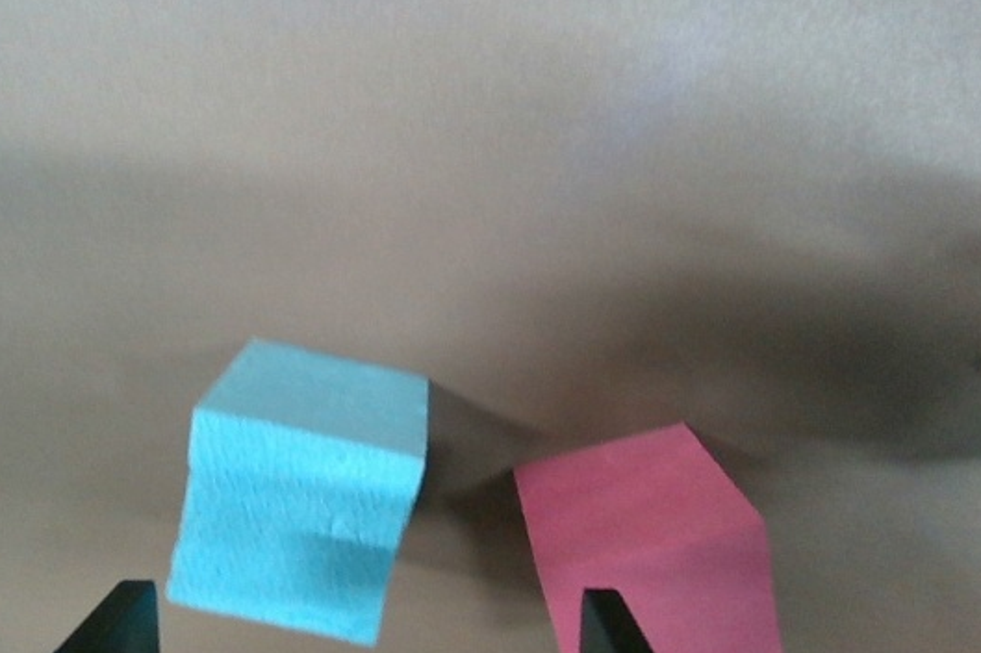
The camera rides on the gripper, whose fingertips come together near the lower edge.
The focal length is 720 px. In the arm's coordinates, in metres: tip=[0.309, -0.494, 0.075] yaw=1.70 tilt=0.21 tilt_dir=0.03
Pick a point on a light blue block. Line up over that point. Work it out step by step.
Light blue block: at (301, 514)
Going straight down, the gripper lands at: (377, 568)
Error right in the picture ≈ -0.019 m
Error up in the picture ≈ 0.016 m
Picture right, in the arm's axes = (cos(yaw), sin(yaw)) = (cos(1.70), sin(1.70)) = (-0.129, 0.992)
Picture up, in the arm's axes = (-sin(yaw), cos(yaw)) = (-0.992, -0.129)
Move = error right × picture right + error up × picture up = -0.019 × (-0.129, 0.992) + 0.016 × (-0.992, -0.129) = (-0.013, -0.021) m
Goal = tip + move = (0.309, -0.494) + (-0.013, -0.021) = (0.296, -0.515) m
Distance to move = √((-0.013)² + (-0.021)²) = 0.025 m
Lined up before moving (within 0.02 m)? 0.025 ≥ 0.02, so no
